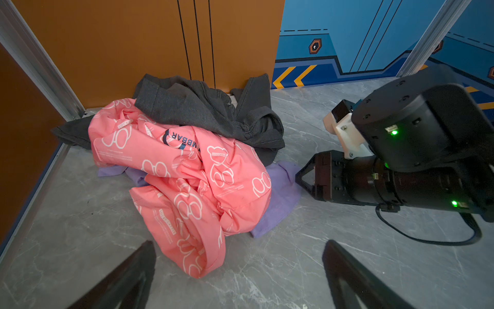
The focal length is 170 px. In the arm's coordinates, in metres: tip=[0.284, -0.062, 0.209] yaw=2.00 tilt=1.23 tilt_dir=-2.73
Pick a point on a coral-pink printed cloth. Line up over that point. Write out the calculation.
Coral-pink printed cloth: at (191, 208)
Where the gripper would land: (235, 298)
Offset right in the image ≈ -0.058 m
Offset up in the image ≈ 0.073 m
Image right, in the arm's axes = (cos(yaw), sin(yaw)) = (cos(2.00), sin(2.00)) = (-0.416, 0.909)
Image up, in the arm's axes = (-sin(yaw), cos(yaw)) = (-0.909, -0.416)
Move = offset right × image right + offset up × image up = -0.058 × (-0.416, 0.909) + 0.073 × (-0.909, -0.416) = (-0.042, -0.083) m
Goal = tip + move = (0.284, -0.062) + (-0.042, -0.083) = (0.242, -0.145) m
Length of the move = √((-0.042)² + (-0.083)²) = 0.093 m
Already lined up (within 0.02 m)? 0.093 ≥ 0.02, so no
